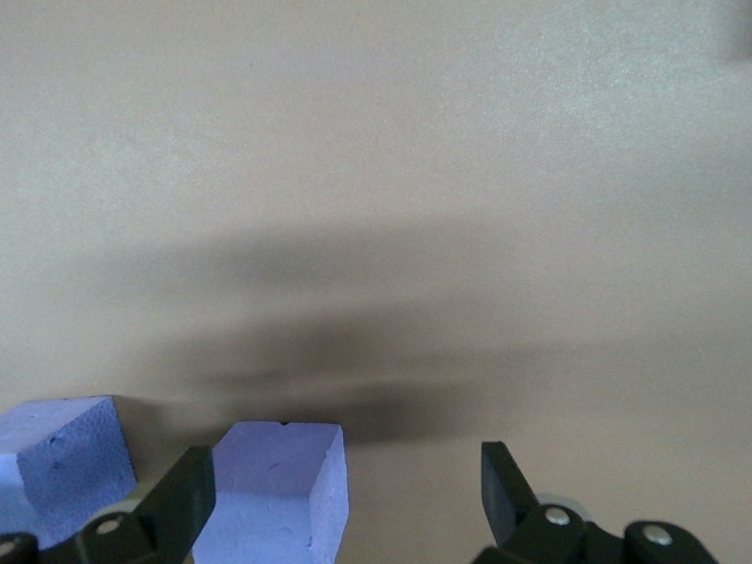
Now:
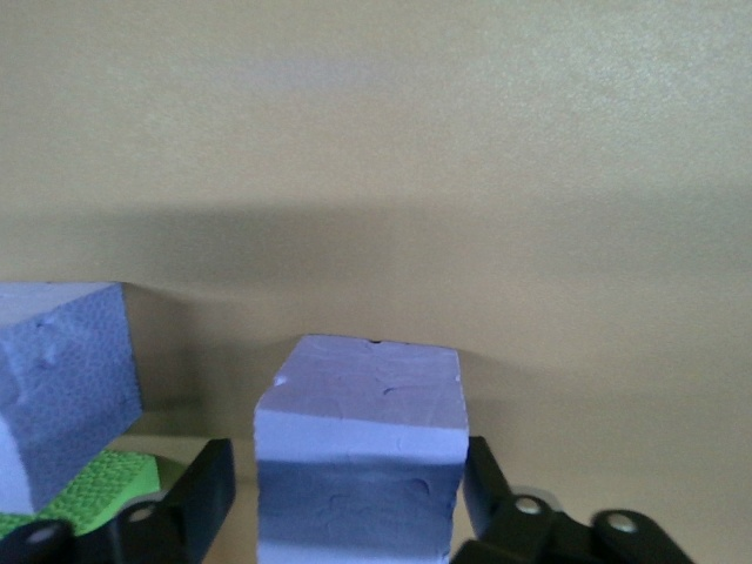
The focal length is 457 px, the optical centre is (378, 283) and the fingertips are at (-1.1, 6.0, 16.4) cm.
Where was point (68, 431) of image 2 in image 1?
[79, 506]
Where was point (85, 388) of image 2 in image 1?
[89, 475]
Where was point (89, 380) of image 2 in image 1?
[93, 468]
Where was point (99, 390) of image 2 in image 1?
[100, 474]
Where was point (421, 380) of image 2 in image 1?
[300, 455]
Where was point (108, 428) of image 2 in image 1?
[109, 499]
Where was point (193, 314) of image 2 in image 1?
[161, 412]
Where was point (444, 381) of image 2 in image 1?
[316, 455]
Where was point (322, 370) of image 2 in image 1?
[235, 453]
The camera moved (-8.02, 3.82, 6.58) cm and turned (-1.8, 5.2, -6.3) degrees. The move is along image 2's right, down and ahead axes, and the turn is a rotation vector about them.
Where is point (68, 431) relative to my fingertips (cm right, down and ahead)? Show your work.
Same point in image 1: (79, 506)
Lens distortion: small
Without the rotation = (79, 506) rotated by (1.8, -5.2, 6.3) degrees = (-3, 465)
Parallax in x = -3 - 68 = -71 px
Pixels from centre = -3 - 378 = -381 px
Depth = (focal length * move right - pixels from centre * move ahead) / parallax = (457 * (-8.02) - (-381) * 6.58) / (-71) = (-3665.14 - (-2506.98)) / (-71) = -1158.16 / (-71) = 16.3 cm
Right of the camera ≈ -11.2 cm
Down from the camera ≈ 5.4 cm
From the fingertips = (right, down, depth) - fingertips = (-11.2, 5.4, 16.3) - (-1.1, 6.0, 16.4) = (-10.1, -0.6, -0.1) cm
Would closing now pinch that exact spot? no
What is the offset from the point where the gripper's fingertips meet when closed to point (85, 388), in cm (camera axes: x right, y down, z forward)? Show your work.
Same point in image 1: (89, 475)
Lens distortion: small
Without the rotation = (89, 475) rotated by (1.8, -5.2, 6.3) degrees = (11, 434)
Parallax in x = 11 - 85 = -74 px
Pixels from centre = 11 - 378 = -367 px
Depth = (focal length * move right - pixels from centre * move ahead) / parallax = (457 * (-8.02) - (-367) * 6.58) / (-74) = (-3665.14 - (-2414.86)) / (-74) = -1250.28 / (-74) = 16.9 cm
Right of the camera ≈ -11.0 cm
Down from the camera ≈ 3.9 cm
From the fingertips = (right, down, depth) - fingertips = (-11.0, 3.9, 16.9) - (-1.1, 6.0, 16.4) = (-9.9, -2.1, 0.5) cm
Would closing now pinch that exact spot? no
